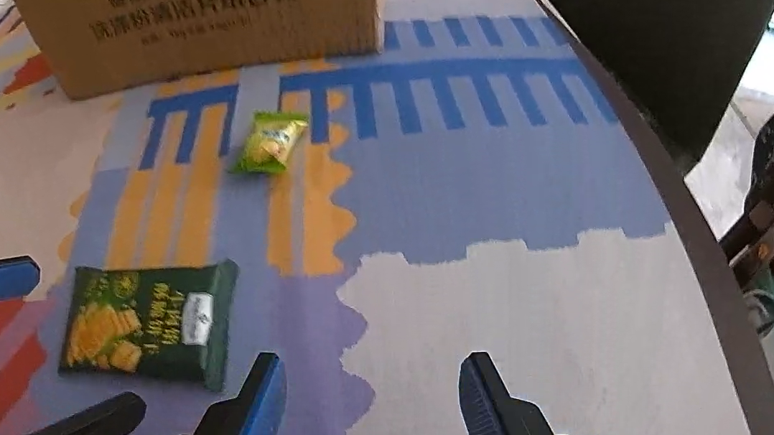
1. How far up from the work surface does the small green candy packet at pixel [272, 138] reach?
About 1.6 cm.
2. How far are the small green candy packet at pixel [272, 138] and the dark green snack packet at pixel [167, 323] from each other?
About 9.8 cm.
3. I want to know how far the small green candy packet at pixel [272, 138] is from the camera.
About 20.3 cm.
